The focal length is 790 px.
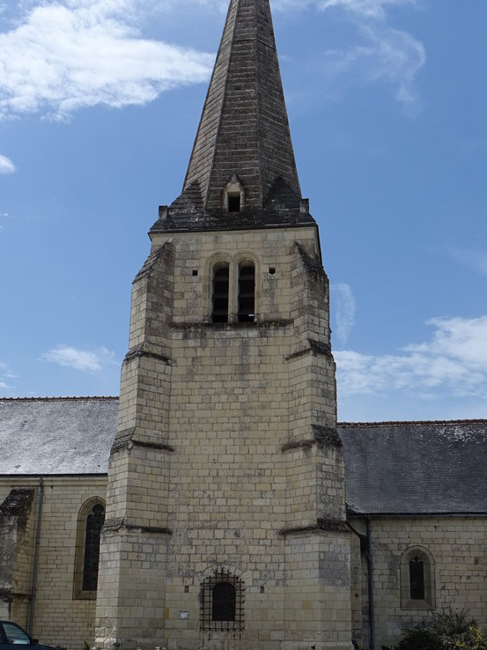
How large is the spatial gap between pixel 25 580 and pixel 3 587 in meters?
0.87

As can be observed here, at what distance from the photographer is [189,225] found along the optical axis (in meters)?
20.9

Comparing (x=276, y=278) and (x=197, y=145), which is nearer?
(x=276, y=278)

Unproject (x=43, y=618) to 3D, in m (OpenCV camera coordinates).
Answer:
(-5.51, 8.08, 21.27)

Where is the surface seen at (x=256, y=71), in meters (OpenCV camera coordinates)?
(0.39, -7.27, 23.49)

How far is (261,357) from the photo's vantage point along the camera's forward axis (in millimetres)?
19169

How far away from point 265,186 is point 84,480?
969 cm

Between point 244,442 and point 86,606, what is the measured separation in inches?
284

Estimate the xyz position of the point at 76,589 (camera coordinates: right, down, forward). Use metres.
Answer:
(-4.68, 7.39, 21.64)

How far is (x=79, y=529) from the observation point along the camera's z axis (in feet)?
72.7

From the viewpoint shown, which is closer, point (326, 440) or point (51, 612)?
point (326, 440)

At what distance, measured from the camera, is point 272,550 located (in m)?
17.4

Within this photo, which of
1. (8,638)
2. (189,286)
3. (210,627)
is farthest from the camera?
(189,286)

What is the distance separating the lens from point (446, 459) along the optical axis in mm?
23634

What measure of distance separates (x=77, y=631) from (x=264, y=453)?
25.6ft

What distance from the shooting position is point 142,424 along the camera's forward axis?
718 inches

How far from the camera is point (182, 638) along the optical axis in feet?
55.7

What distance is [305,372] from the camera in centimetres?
1832

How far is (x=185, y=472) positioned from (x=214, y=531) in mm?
1548

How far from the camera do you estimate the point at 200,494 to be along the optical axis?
1807 cm

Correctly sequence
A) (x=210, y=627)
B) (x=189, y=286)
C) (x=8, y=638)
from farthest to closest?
(x=189, y=286) → (x=210, y=627) → (x=8, y=638)

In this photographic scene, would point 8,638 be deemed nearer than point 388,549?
Yes

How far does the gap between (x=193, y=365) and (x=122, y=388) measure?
1.79 meters
